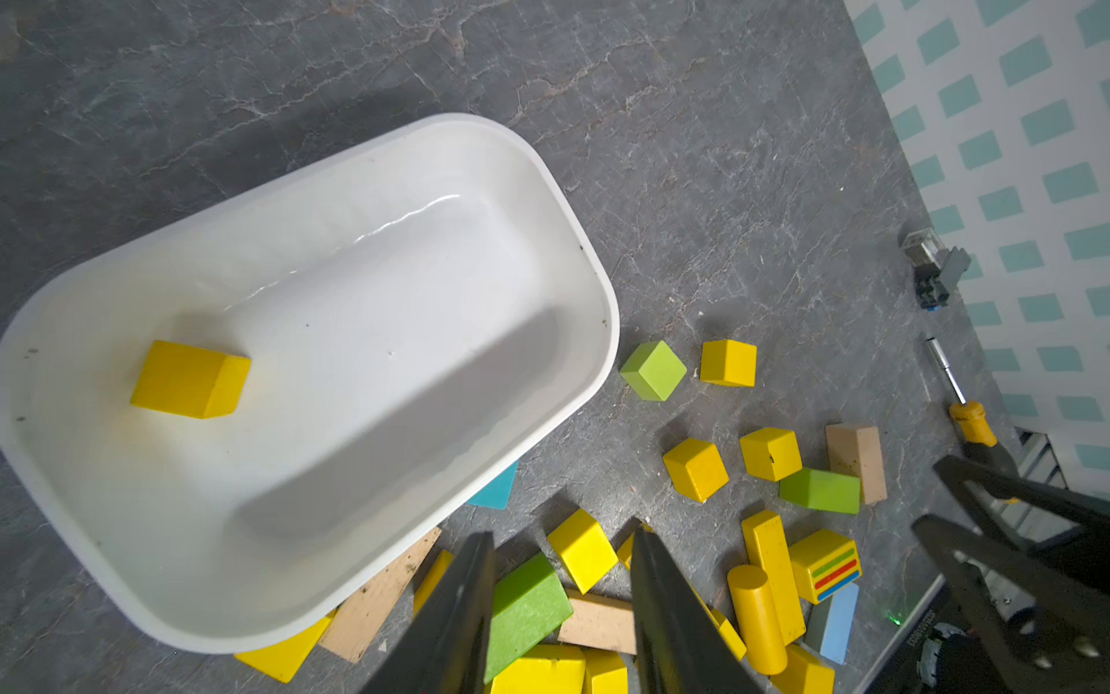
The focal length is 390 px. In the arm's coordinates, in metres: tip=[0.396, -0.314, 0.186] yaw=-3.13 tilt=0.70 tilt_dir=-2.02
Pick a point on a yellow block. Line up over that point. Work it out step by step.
Yellow block: pixel (191, 379)
Where the gripper would land: (488, 477)
Gap right in the image ≈ -0.136 m
Gap up in the image ≈ 0.045 m
Image right, in the arm's axes = (cos(yaw), sin(yaw)) = (cos(-3.13), sin(-3.13)) = (-1.000, -0.012)
Image up, in the arm's axes = (-sin(yaw), cos(yaw)) = (0.012, -1.000)
Move = gap right * image right + gap up * image up = -0.136 * (-1.000, -0.012) + 0.045 * (0.012, -1.000) = (0.137, -0.043) m
Target = tip + move = (0.396, -0.314) + (0.137, -0.043) = (0.533, -0.357) m
Length of the move = sqrt(0.137^2 + (-0.043)^2) = 0.144 m
Lined up before moving (within 0.02 m)? 0.144 >= 0.02, so no
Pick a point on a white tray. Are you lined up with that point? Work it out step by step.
White tray: pixel (402, 278)
Where the gripper would land: (488, 477)
Gap right in the image ≈ -0.047 m
Gap up in the image ≈ 0.107 m
Image right, in the arm's axes = (cos(yaw), sin(yaw)) = (cos(-3.13), sin(-3.13)) = (-1.000, -0.012)
Image up, in the arm's axes = (-sin(yaw), cos(yaw)) = (0.012, -1.000)
Move = gap right * image right + gap up * image up = -0.047 * (-1.000, -0.012) + 0.107 * (0.012, -1.000) = (0.048, -0.106) m
Target = tip + move = (0.396, -0.314) + (0.048, -0.106) = (0.444, -0.420) m
Length of the move = sqrt(0.048^2 + (-0.106)^2) = 0.116 m
Lined up (within 0.02 m)? 0.116 >= 0.02, so no
